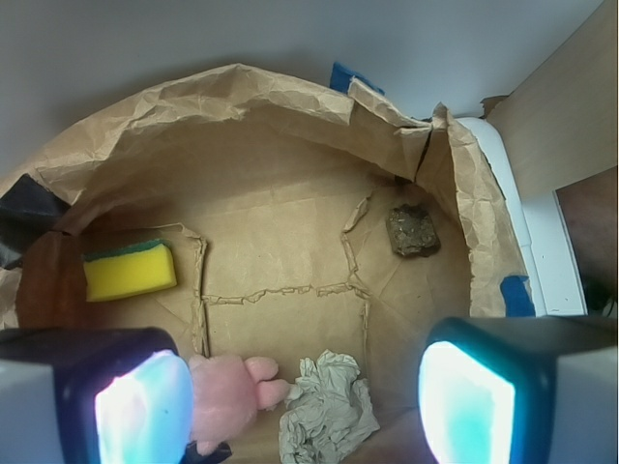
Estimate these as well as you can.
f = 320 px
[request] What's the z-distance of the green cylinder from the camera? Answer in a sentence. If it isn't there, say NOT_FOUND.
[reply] NOT_FOUND
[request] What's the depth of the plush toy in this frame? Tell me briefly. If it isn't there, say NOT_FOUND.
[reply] Close to 0.165 meters.
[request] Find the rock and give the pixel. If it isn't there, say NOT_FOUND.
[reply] (412, 230)
